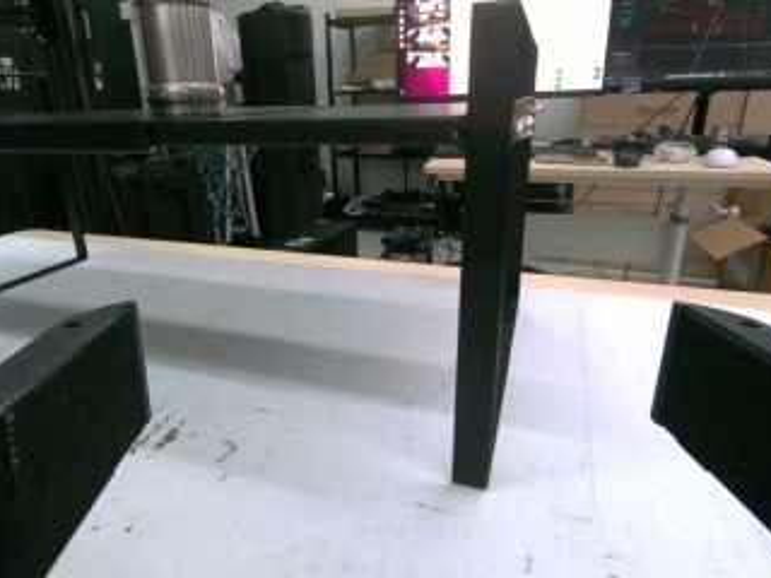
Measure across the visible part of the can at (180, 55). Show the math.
Physical size ≈ 3.6 cm
Edge pixels: (146, 59), (216, 52)
Apparent size = √((216 - 146)² + (59 - 52)²) = 70 px
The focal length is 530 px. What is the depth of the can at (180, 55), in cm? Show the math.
Distance = focal length · physical size / apparent size = 530 · 3.6 / 70 = 27.3 cm
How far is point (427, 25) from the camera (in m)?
1.562
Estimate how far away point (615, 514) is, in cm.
20.1
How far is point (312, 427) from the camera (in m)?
0.260
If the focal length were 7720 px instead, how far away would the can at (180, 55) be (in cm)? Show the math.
Distance = focal length · physical size / apparent size = 7720 · 3.6 / 70 = 397.0 cm
